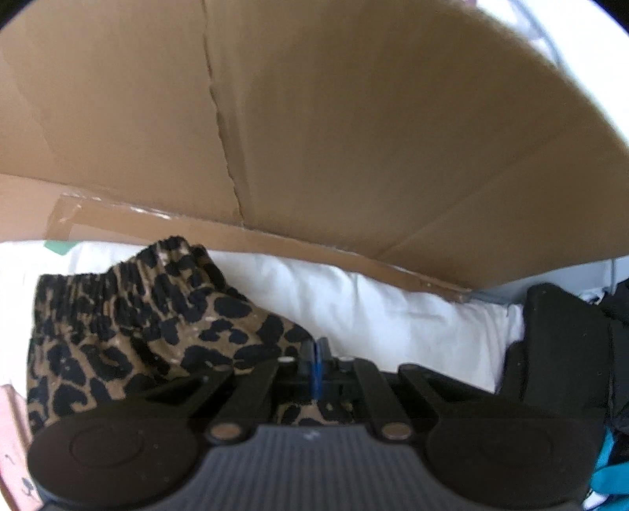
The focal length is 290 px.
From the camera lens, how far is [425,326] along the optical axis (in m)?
0.192

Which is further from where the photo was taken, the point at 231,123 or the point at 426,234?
the point at 426,234

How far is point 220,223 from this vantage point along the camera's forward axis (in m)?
0.232

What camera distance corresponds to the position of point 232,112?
0.102 m

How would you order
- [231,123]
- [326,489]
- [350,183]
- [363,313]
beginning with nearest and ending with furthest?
[326,489], [231,123], [350,183], [363,313]

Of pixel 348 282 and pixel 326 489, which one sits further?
pixel 348 282

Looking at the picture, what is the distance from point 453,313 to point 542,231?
9.4 cm

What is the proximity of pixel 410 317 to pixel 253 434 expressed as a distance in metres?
0.157

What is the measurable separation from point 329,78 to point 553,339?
0.266m

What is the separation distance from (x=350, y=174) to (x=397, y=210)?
3.8cm

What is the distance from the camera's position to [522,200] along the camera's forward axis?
10.6cm

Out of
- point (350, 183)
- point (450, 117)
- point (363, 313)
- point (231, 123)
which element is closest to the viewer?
point (450, 117)

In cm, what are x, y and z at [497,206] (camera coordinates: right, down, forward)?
(8.8, -3.2, 11.9)

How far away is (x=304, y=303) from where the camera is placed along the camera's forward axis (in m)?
0.195

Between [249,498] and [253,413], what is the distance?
27 millimetres

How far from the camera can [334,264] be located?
9.28 inches

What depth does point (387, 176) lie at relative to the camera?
0.125 meters

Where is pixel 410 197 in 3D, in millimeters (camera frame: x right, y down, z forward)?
(46, -38, 136)

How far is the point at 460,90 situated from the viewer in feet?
0.219

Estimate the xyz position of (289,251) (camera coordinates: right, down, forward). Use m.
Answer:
(-0.022, -0.017, 0.234)

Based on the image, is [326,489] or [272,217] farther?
[272,217]

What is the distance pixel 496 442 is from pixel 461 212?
0.382ft

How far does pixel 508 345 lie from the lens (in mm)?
224
